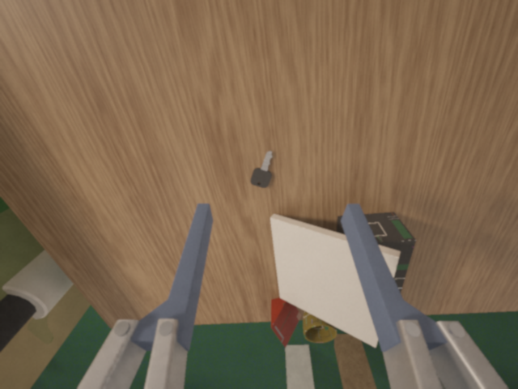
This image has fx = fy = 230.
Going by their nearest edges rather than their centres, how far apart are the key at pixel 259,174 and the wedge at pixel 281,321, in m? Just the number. 0.204
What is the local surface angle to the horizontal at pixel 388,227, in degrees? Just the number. 90
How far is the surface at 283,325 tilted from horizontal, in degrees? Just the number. 55
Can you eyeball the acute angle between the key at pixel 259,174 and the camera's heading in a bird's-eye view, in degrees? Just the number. 14
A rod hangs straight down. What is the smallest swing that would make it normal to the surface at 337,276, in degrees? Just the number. 33
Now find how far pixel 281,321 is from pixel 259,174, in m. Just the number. 0.243
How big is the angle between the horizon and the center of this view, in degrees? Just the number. 59
